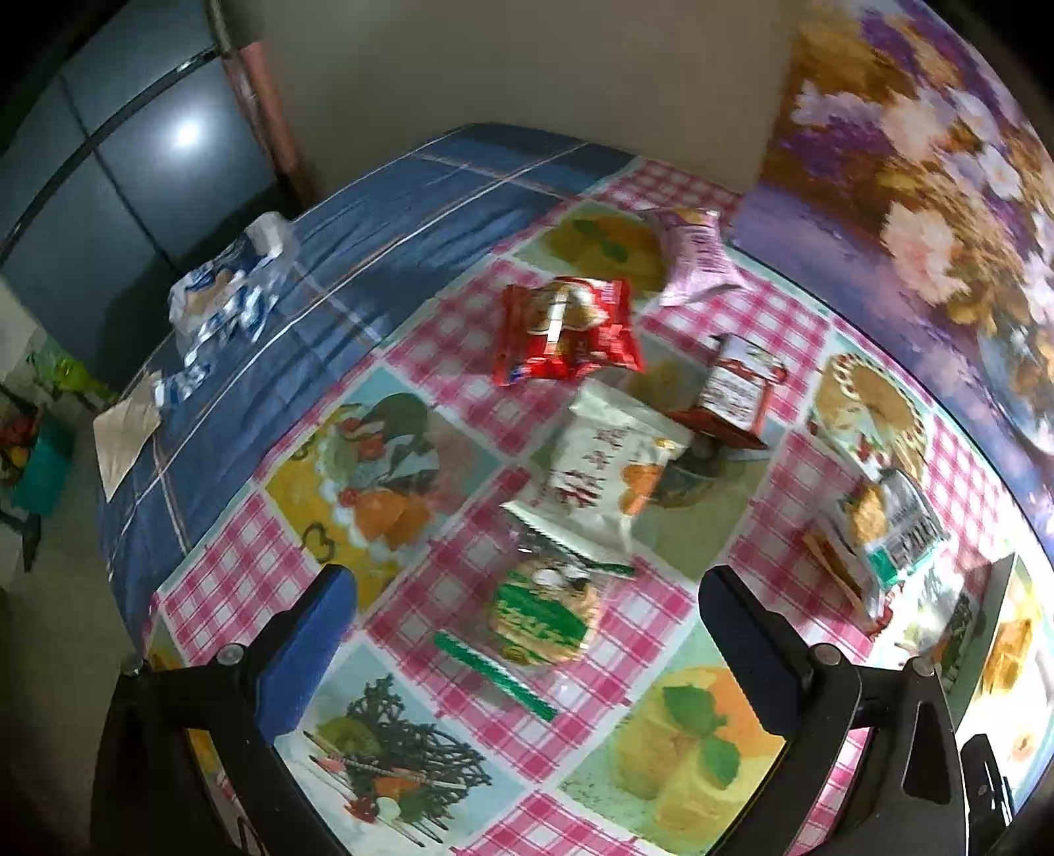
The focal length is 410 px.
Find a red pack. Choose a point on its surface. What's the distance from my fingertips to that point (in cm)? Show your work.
Where the fingertips would meet: pixel (524, 556), depth ≈ 13.1 cm
Red pack: pixel (565, 328), depth ≈ 21.7 cm
Ahead = object depth - fingertip depth = 21.7 - 13.1 = 8.6 cm
Right of the fingertips ≈ 2.3 cm
Down from the fingertips ≈ -10.3 cm
Total distance = √(ahead² + right² + down²) = √(8.6² + 2.3² + (-10.3)²) = 13.6 cm
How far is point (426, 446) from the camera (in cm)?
23.0
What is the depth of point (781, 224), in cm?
24.3
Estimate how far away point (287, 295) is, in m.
0.312
